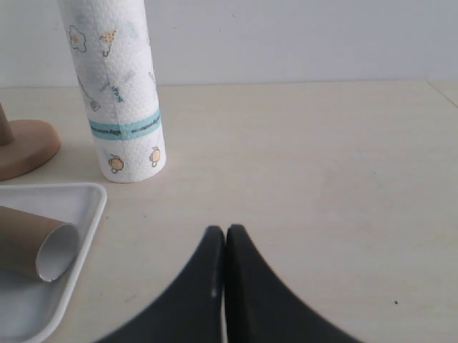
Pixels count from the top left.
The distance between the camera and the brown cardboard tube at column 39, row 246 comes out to 30 cm.
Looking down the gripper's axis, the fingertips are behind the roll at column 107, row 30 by 25 cm.
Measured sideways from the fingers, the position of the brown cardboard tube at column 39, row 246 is 16 cm left.
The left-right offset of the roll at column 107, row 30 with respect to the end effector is 11 cm left.
